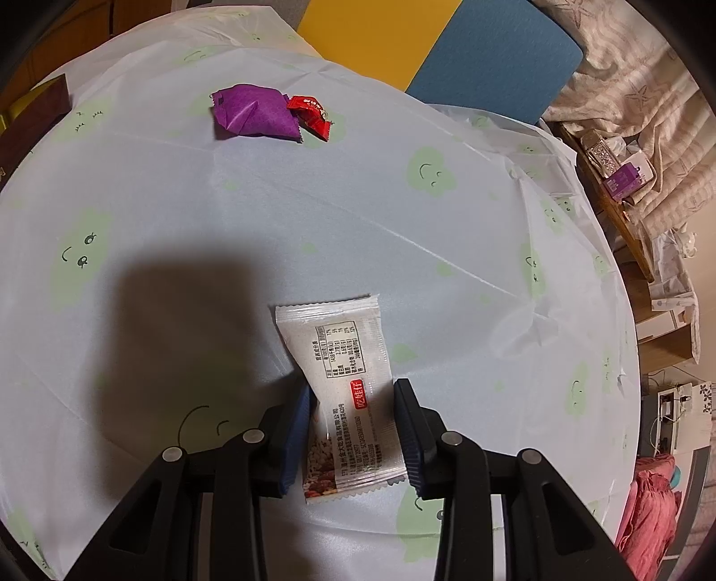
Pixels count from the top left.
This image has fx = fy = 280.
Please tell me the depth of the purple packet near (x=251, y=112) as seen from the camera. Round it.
13 cm.
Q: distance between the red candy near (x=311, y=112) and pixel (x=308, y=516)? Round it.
24 cm.
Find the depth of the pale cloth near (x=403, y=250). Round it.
16 cm.
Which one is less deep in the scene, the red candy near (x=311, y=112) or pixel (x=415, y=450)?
Pixel (x=415, y=450).
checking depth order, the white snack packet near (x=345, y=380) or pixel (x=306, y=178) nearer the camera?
The white snack packet near (x=345, y=380).
